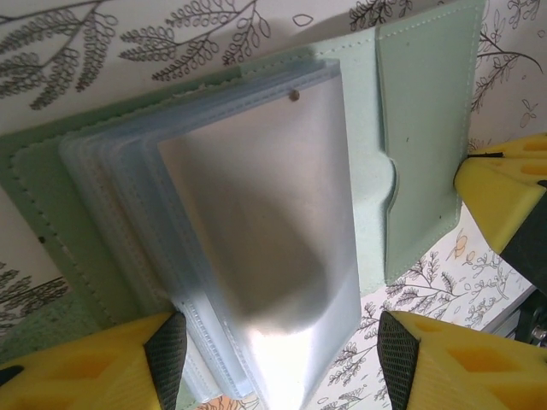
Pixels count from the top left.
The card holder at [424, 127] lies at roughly 13 centimetres from the camera.
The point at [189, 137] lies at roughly 7 centimetres from the camera.
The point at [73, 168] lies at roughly 7 centimetres from the camera.
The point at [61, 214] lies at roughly 8 centimetres from the camera.
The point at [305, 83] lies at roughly 8 centimetres from the camera.
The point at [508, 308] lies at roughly 27 centimetres from the camera.
